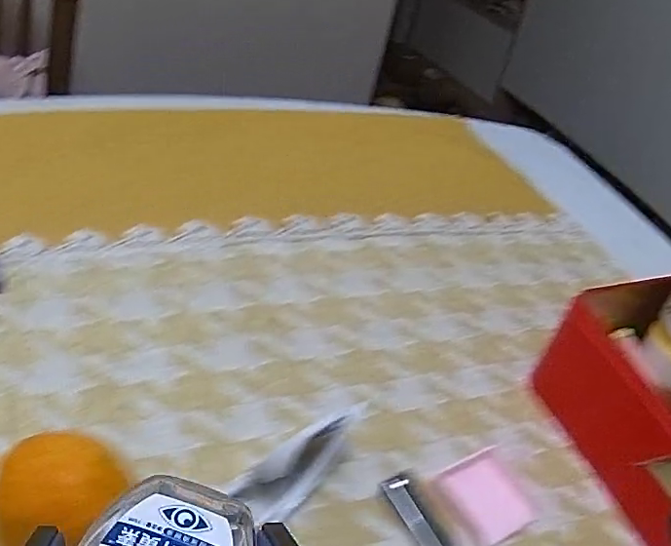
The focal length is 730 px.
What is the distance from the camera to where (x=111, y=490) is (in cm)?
23.1

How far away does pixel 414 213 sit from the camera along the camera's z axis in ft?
1.763

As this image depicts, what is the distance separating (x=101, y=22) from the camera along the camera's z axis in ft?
3.837

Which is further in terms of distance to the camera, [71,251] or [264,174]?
[264,174]

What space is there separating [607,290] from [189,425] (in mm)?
250

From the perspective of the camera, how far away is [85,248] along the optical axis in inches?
15.83

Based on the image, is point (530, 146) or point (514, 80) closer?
point (530, 146)

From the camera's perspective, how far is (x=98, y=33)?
3.873ft

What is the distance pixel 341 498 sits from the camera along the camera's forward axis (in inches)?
12.36

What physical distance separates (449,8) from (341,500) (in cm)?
302.2

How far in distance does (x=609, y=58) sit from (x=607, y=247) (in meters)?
2.038

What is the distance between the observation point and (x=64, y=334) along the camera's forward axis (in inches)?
13.56

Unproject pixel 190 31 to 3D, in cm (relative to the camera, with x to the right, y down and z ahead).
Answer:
(-24.5, -44.3, 126.5)

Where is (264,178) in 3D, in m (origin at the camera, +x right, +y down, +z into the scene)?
(-0.049, -0.067, 0.516)

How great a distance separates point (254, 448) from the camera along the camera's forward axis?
322mm

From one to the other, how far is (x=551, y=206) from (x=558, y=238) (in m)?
0.055

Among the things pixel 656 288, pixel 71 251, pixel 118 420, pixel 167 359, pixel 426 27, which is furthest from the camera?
pixel 426 27

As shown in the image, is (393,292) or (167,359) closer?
(167,359)

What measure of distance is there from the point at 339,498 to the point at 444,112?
2.783 m

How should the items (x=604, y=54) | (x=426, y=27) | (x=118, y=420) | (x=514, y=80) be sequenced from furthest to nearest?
(x=426, y=27) → (x=514, y=80) → (x=604, y=54) → (x=118, y=420)

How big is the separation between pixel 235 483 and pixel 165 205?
21.7 cm

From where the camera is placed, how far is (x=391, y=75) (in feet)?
9.772

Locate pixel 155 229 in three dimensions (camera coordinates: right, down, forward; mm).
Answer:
(-108, -27, 433)
